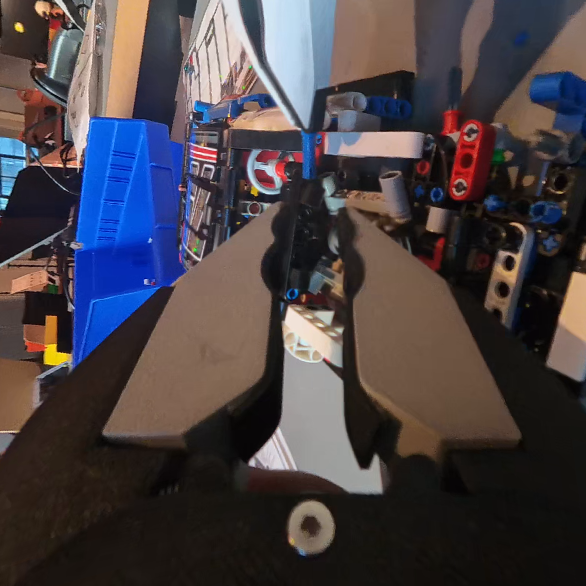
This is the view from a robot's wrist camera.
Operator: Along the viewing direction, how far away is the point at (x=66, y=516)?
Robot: Somewhere near 60 mm.
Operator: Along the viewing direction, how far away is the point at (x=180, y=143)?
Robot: Somewhere near 464 mm.
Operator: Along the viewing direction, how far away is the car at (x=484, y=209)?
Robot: Somewhere near 113 mm.
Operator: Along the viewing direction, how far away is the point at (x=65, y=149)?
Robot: Somewhere near 2833 mm.
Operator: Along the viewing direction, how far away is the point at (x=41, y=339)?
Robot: Somewhere near 4598 mm.
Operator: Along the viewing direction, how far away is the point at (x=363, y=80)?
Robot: Somewhere near 179 mm.
